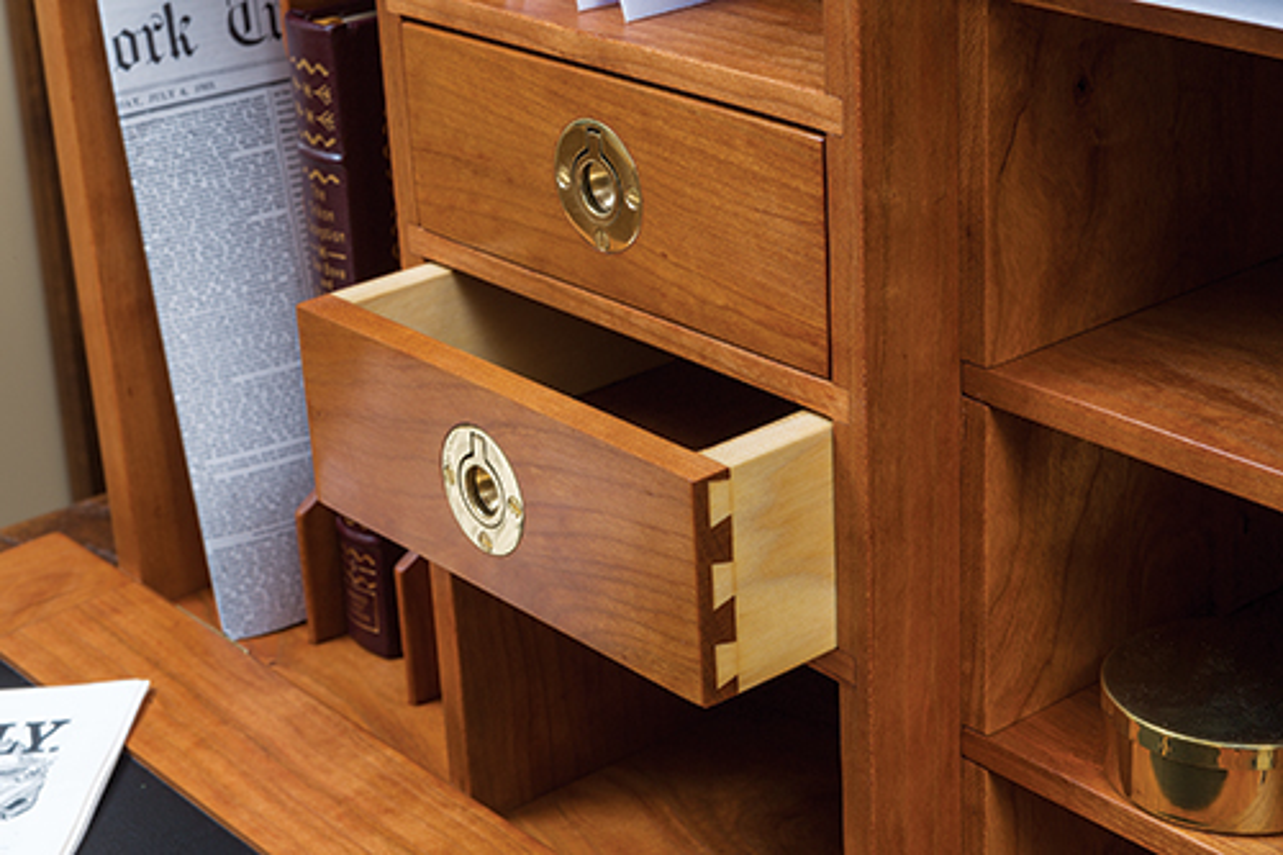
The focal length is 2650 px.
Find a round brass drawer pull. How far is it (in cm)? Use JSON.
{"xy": [599, 186], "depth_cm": 99.2}
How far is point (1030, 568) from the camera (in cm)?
97.7
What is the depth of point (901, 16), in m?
0.880
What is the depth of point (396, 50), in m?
1.058
